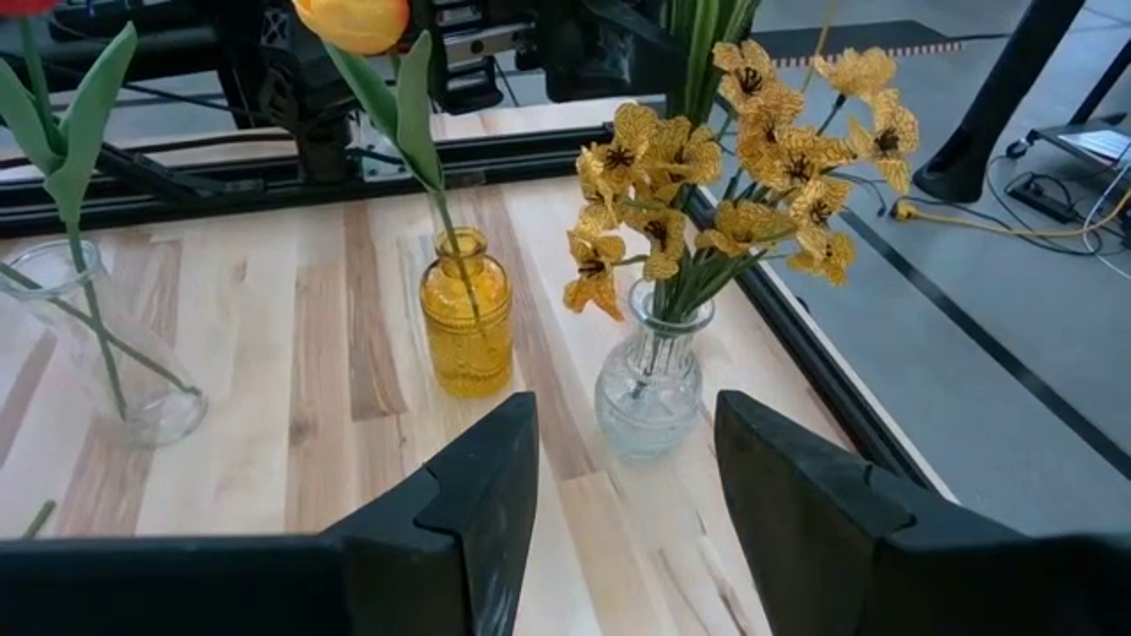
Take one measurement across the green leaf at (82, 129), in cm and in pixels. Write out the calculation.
Actual size ≈ 8.4 cm
Opposite edges: (58, 203), (113, 39)
Size in pixels = √((113 - 58)² + (203 - 39)²) = 173 px
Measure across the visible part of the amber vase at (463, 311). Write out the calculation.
Actual size ≈ 5.9 cm
Opposite edges: (425, 313), (510, 310)
Size in pixels = √((510 - 425)² + (313 - 310)²) = 85 px
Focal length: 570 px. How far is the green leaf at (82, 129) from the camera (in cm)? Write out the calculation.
Depth = focal length · actual size / size in pixels = 570 · 8.4 / 173 = 27.7 cm
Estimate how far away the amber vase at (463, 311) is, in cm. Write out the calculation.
Depth = focal length · actual size / size in pixels = 570 · 5.9 / 85 = 39.6 cm
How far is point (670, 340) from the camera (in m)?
0.337
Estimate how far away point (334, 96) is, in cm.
53.6
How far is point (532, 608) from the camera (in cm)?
33.7
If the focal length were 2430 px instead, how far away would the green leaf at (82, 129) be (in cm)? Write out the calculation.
Depth = focal length · actual size / size in pixels = 2430 · 8.4 / 173 = 118.0 cm
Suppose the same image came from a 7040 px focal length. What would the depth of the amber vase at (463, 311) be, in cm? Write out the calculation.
Depth = focal length · actual size / size in pixels = 7040 · 5.9 / 85 = 488.7 cm
